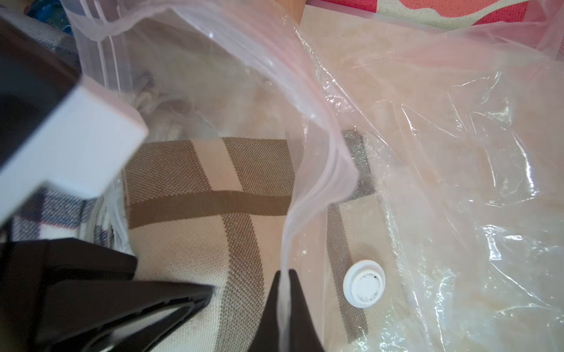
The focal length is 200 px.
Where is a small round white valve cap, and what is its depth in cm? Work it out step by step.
Location: (363, 286)
Endpoints: (343, 284), (385, 284)
Size in pixels = 385 − 343 = 42 px
Actual size ≈ 5.4 cm
Distance = focal length × actual size / size in pixels = 200 × 5.4 / 42 = 25.7 cm
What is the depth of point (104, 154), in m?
0.07
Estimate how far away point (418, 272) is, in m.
0.26
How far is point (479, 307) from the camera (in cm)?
24.7
